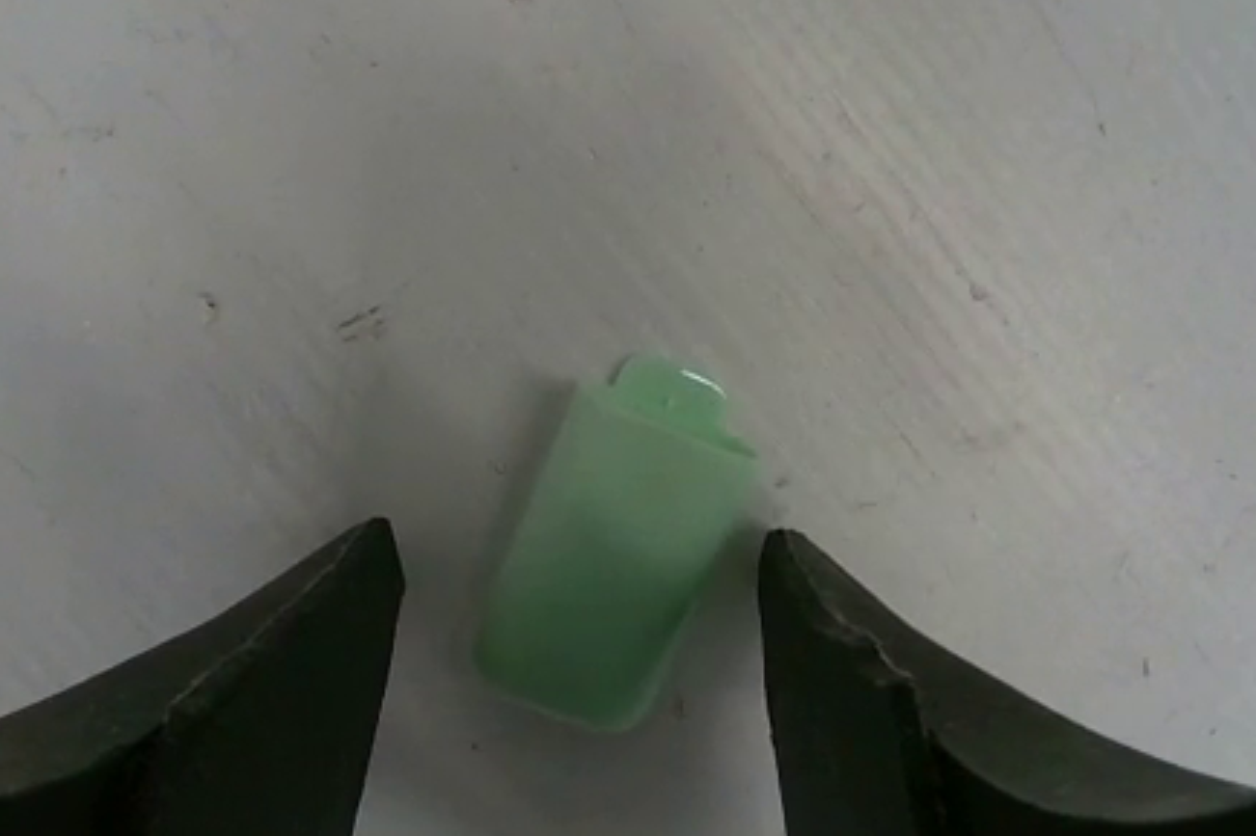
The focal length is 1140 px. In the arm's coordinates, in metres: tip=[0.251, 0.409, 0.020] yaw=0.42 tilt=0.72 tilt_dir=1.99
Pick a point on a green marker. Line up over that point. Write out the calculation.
Green marker: at (643, 484)
Spot straight below the gripper: (575, 556)
Offset right in the picture ≈ 0.008 m
Offset up in the picture ≈ 0.014 m
Picture right, in the arm's axes = (cos(yaw), sin(yaw)) = (cos(0.42), sin(0.42)) = (0.913, 0.408)
Picture up, in the arm's axes = (-sin(yaw), cos(yaw)) = (-0.408, 0.913)
Move = offset right × picture right + offset up × picture up = 0.008 × (0.913, 0.408) + 0.014 × (-0.408, 0.913) = (0.002, 0.016) m
New position = tip + move = (0.251, 0.409) + (0.002, 0.016) = (0.253, 0.425) m
Distance to move = √(0.002² + 0.016²) = 0.016 m
Lined up before the move (within 0.02 m)? 0.016 < 0.02, so yes
